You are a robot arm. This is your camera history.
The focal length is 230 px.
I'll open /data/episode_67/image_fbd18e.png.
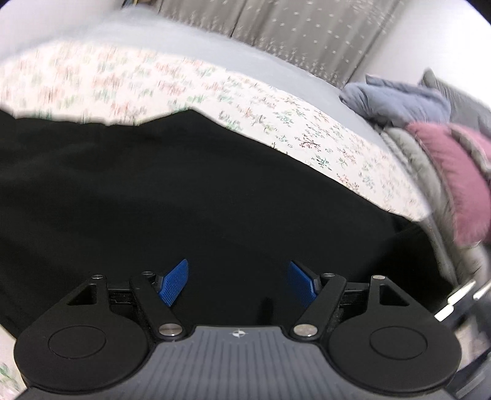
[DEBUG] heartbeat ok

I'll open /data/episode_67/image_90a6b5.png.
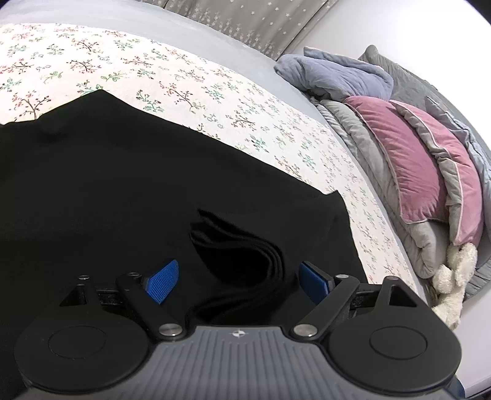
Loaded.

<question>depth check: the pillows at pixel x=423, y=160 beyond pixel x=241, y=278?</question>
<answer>yep</answer>
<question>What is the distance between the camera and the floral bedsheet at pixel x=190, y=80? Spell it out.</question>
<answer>thirteen inches</answer>
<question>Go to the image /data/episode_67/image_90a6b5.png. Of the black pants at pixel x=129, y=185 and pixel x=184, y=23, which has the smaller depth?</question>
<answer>the black pants at pixel x=129, y=185</answer>
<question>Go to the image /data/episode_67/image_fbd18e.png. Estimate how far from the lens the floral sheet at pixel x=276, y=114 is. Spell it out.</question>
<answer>sixteen inches</answer>
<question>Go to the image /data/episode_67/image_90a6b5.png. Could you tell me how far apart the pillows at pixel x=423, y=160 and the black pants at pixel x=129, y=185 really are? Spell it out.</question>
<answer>twenty-eight inches</answer>
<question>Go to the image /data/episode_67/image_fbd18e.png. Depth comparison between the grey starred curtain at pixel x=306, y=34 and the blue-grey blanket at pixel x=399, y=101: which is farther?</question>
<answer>the grey starred curtain</answer>
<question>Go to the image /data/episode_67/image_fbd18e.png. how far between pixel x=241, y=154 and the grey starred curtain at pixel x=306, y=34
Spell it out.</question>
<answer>eighty-five inches</answer>
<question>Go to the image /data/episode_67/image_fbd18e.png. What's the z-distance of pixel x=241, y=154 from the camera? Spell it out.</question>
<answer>ten inches</answer>
